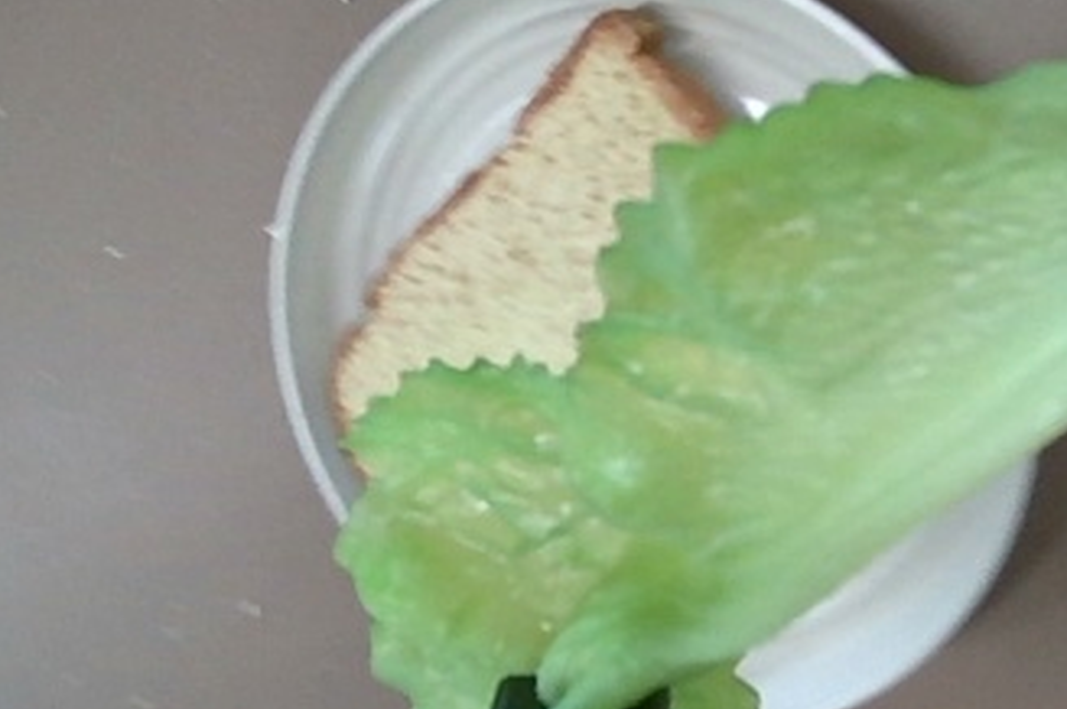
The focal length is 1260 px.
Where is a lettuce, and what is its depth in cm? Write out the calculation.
Pixel: (899, 278)
Opposite edges: (661, 152), (990, 476)
Apparent span = √((990 - 661)² + (476 - 152)²) = 462 px
True span ≈ 5.6 cm
Depth = focal length × true span / apparent span = 1260 × 5.6 / 462 = 15.3 cm
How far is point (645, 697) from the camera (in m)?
0.150
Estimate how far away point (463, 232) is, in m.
0.310
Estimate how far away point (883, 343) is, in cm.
14.8
